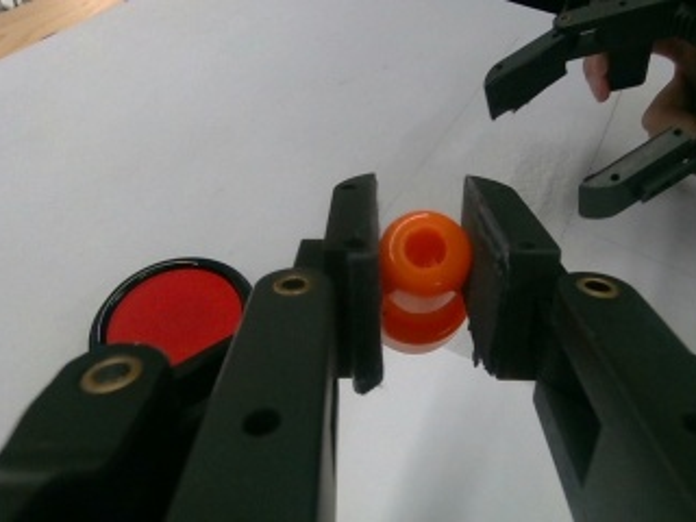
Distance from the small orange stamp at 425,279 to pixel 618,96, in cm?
About 32.5 centimetres.
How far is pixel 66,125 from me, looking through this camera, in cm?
About 30.4 centimetres.
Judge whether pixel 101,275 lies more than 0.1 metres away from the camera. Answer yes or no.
Yes.
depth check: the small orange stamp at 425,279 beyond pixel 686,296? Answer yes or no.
No.
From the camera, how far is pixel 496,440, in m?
About 0.187 metres.
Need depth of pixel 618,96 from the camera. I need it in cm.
About 33.4 centimetres.
